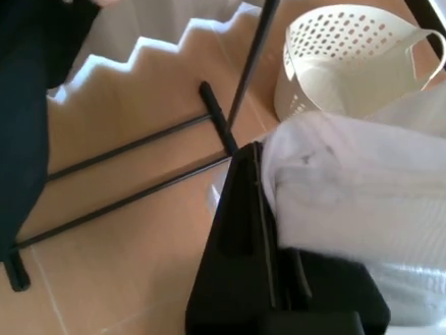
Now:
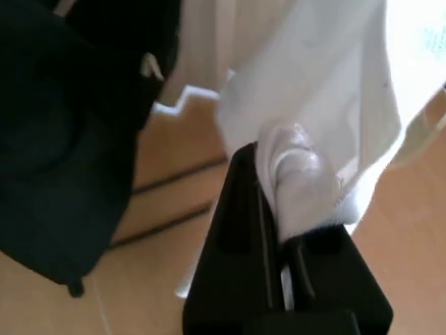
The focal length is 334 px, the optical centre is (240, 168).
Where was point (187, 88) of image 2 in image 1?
[141, 39]
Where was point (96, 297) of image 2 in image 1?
[46, 288]
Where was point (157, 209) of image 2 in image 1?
[112, 184]
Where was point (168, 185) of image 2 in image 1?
[124, 156]
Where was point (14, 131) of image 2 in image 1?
out of view
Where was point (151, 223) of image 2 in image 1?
[106, 200]
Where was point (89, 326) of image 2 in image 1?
[39, 323]
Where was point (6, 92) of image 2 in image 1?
out of view
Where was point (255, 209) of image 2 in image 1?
on the gripper
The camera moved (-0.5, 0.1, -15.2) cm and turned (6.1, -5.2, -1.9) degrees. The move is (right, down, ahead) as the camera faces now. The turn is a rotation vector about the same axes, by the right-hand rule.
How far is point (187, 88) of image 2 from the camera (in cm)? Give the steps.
In image 1: (141, 39)
Lens distortion: small
With the camera's turn undone = (141, 39) rotated by (-6.1, 5.2, 1.9) degrees = (179, 78)
Disparity in y = 78 - 88 = -10 px
Pixels from centre = 78 - 168 = -90 px
Depth = (focal length * move down - pixels from centre * move ahead) / disparity = (334 * 0.1 - (-90) * (-15.2)) / (-10) = (33.4 - 1368) / (-10) = -1334.6 / (-10) = 133.5 cm
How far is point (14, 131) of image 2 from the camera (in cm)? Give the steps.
In image 1: out of view, so can't triangulate
Depth: about 28.7 cm
